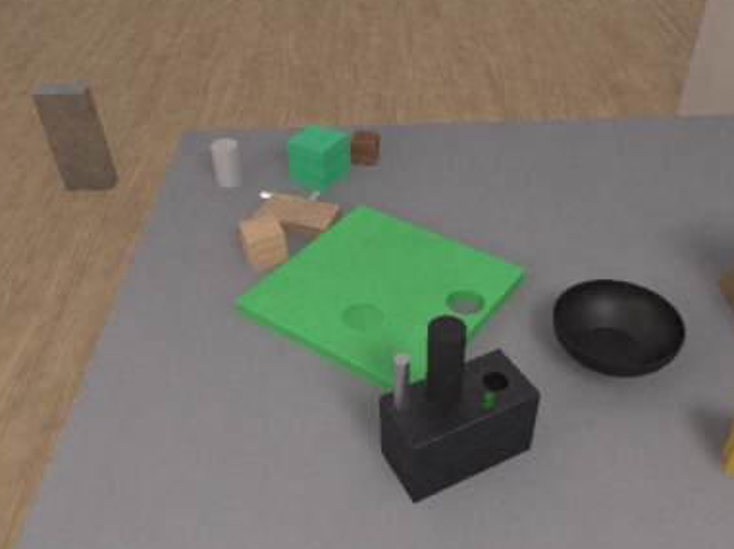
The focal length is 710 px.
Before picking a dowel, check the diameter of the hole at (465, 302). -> 1.4 inches
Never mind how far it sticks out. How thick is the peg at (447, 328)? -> 1.0 inches
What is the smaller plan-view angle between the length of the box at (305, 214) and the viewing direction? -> 70°
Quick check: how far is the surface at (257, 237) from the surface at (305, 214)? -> 3.3 inches
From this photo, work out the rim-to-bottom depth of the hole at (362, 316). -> 0.2 inches
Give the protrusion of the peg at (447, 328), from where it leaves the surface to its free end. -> 2.5 inches
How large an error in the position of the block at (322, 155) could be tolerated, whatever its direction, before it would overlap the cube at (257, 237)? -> 4.3 inches
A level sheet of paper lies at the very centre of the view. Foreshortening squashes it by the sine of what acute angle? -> 39°
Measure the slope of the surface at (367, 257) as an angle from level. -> 0°
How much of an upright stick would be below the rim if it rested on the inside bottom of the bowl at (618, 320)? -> 1.4 inches
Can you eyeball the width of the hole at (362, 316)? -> 1.5 inches
